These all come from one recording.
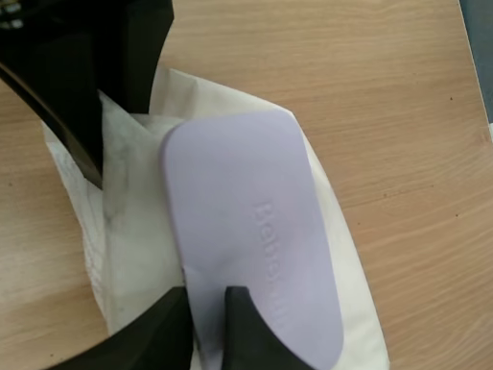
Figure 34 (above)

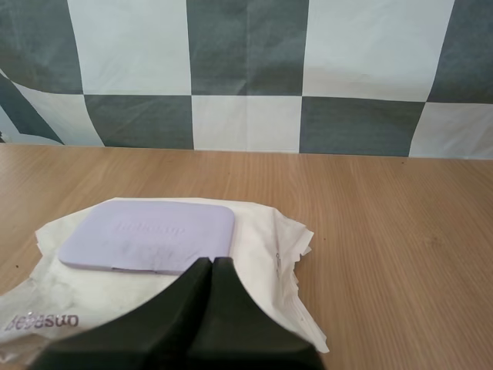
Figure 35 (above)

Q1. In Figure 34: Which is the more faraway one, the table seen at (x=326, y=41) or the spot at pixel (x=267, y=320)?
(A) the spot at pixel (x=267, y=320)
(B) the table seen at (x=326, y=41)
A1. B

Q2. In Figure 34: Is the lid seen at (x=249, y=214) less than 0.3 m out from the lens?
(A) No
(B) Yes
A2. B

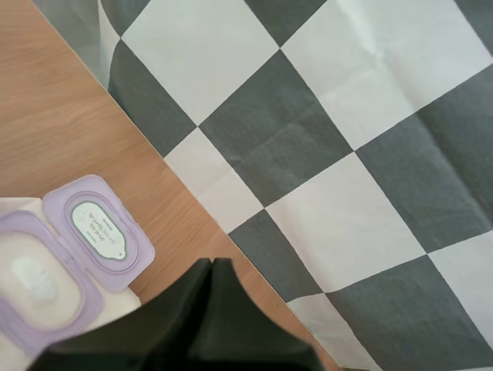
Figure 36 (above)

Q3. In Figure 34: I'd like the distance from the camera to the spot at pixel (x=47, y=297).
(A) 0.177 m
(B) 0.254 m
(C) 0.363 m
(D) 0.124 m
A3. A

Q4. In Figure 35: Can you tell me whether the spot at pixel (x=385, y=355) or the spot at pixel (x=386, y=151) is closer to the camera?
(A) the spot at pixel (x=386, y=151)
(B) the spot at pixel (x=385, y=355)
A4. B

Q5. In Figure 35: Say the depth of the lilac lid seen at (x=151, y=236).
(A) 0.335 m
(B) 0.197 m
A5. B

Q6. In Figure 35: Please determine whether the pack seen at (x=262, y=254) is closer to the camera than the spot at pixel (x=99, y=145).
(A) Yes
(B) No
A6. A

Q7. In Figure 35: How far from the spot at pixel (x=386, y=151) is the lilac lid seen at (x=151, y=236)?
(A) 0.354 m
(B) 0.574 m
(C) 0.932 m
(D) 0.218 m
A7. A

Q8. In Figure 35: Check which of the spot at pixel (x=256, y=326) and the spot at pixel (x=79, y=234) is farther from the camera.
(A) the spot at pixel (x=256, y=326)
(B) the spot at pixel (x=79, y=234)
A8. B

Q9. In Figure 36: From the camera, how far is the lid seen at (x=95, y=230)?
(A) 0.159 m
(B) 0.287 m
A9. B

